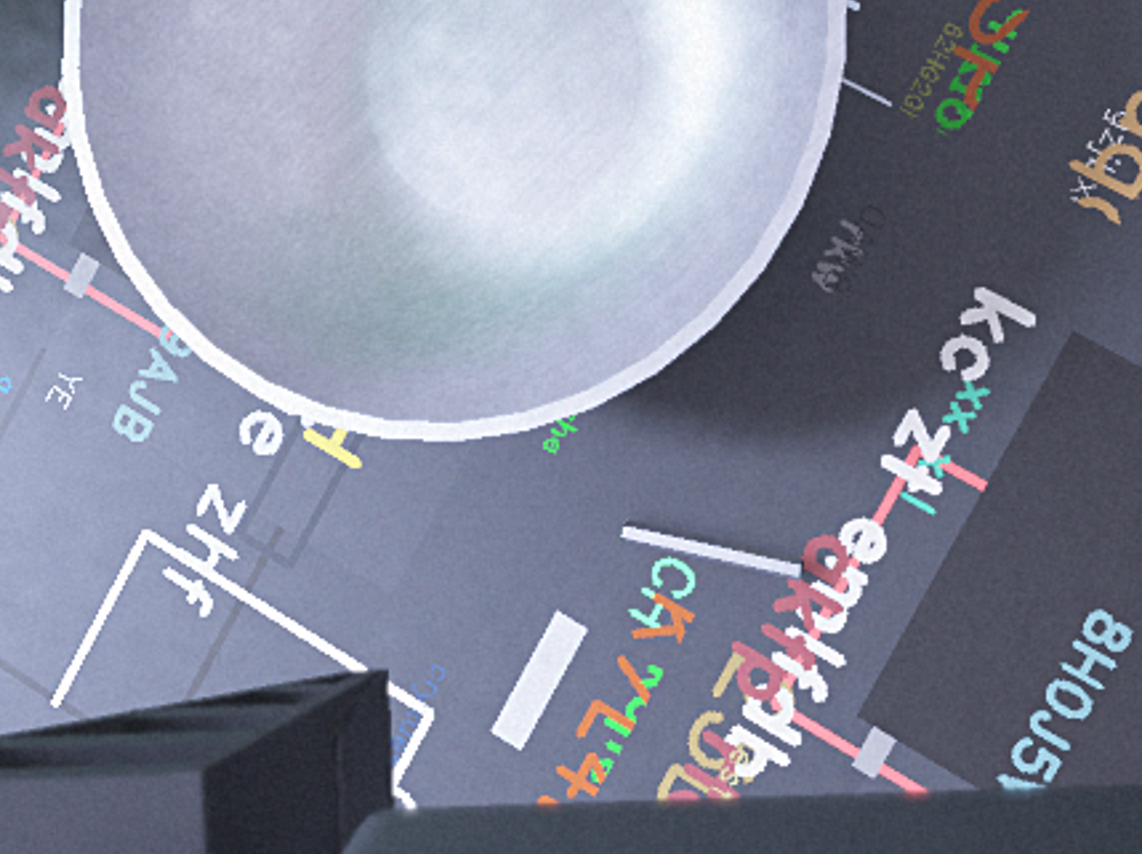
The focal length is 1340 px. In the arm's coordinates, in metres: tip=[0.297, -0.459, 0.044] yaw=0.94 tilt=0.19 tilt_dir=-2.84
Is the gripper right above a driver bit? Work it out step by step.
Driver bit: at (712, 549)
Going straight down, the gripper lands at: (862, 590)
Offset right in the picture ≈ -0.028 m
Offset up in the picture ≈ 0.009 m
Picture right, in the arm's axes = (cos(yaw), sin(yaw)) = (cos(0.94), sin(0.94)) = (0.590, 0.808)
Picture up, in the arm's axes = (-sin(yaw), cos(yaw)) = (-0.808, 0.590)
Move = offset right * picture right + offset up * picture up = -0.028 * (0.590, 0.808) + 0.009 * (-0.808, 0.590) = (-0.024, -0.017) m
Target = tip + move = (0.297, -0.459) + (-0.024, -0.017) = (0.273, -0.476) m
Length of the move = sqrt((-0.024)^2 + (-0.017)^2) = 0.029 m
Lined up (within 0.02 m)? 0.029 >= 0.02, so no
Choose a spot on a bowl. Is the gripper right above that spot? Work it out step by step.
Bowl: at (453, 46)
Going straight down, the gripper lands at: (862, 590)
Offset right in the picture ≈ -0.077 m
Offset up in the picture ≈ 0.110 m
Picture right, in the arm's axes = (cos(yaw), sin(yaw)) = (cos(0.94), sin(0.94)) = (0.590, 0.808)
Picture up, in the arm's axes = (-sin(yaw), cos(yaw)) = (-0.808, 0.590)
Move = offset right * picture right + offset up * picture up = -0.077 * (0.590, 0.808) + 0.110 * (-0.808, 0.590) = (-0.134, 0.003) m
Target = tip + move = (0.297, -0.459) + (-0.134, 0.003) = (0.163, -0.456) m
Length of the move = sqrt((-0.134)^2 + 0.003^2) = 0.134 m
Lined up (within 0.02 m)? 0.134 >= 0.02, so no
